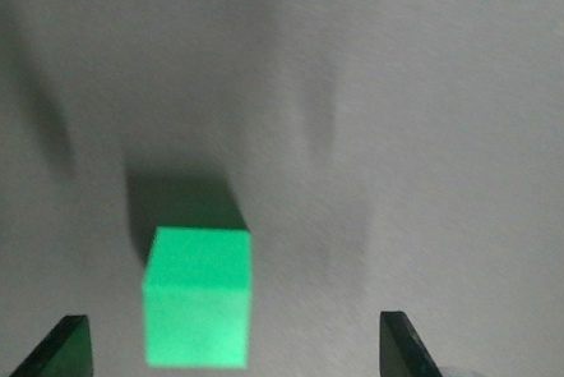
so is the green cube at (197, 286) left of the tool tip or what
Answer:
yes
